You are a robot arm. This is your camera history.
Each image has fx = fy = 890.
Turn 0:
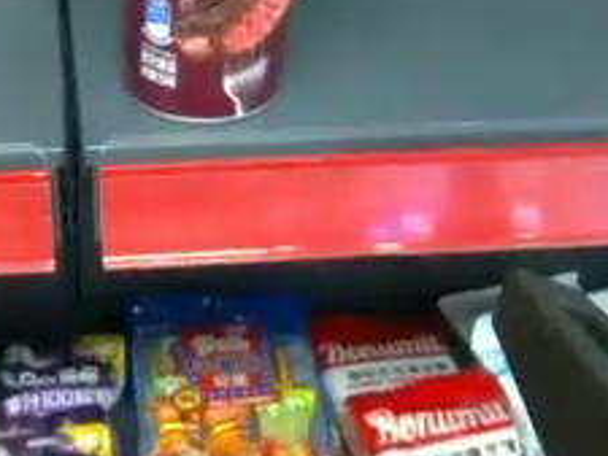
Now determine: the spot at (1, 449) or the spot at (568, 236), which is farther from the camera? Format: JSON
{"result": "spot at (1, 449)"}

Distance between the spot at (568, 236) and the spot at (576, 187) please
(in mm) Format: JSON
{"result_mm": 21}

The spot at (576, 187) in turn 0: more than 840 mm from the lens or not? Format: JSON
{"result": false}

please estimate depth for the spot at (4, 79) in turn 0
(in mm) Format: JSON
{"result_mm": 372}

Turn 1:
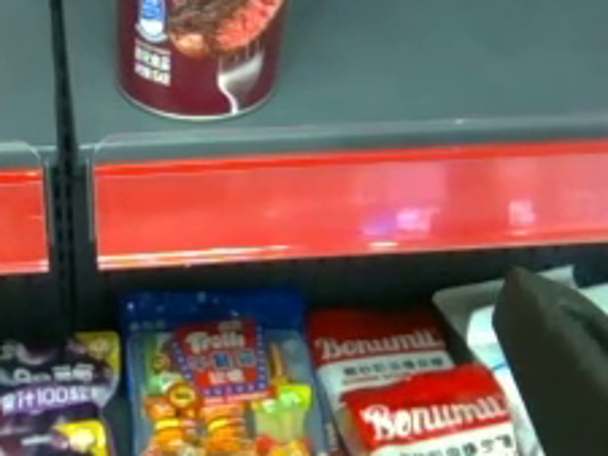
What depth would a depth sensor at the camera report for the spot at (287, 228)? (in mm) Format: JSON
{"result_mm": 356}

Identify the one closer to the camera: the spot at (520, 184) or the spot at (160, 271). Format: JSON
{"result": "spot at (520, 184)"}

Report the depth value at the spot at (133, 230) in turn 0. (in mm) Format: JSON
{"result_mm": 342}

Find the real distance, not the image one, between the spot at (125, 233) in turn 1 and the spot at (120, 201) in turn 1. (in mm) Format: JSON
{"result_mm": 13}

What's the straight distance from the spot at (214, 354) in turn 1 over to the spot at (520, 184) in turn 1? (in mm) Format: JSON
{"result_mm": 413}

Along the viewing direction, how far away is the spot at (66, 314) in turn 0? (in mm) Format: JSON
{"result_mm": 758}

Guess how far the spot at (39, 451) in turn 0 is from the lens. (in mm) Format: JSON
{"result_mm": 671}

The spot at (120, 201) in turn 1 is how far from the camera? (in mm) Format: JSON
{"result_mm": 334}

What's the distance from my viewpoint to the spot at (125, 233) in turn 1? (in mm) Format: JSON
{"result_mm": 338}

